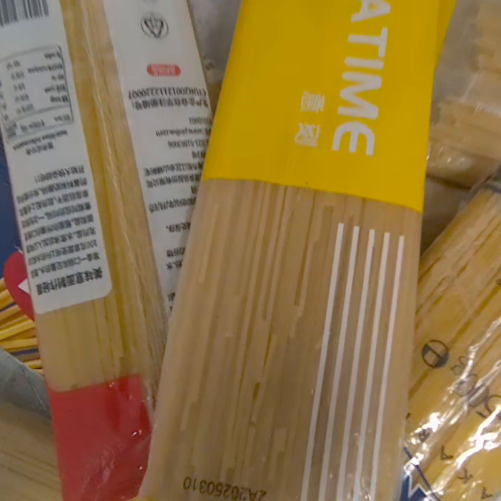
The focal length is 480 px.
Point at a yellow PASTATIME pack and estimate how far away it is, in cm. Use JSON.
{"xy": [321, 123], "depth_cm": 17.8}
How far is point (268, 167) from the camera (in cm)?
17.4
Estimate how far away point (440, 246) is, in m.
0.18
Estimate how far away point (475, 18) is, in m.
0.21
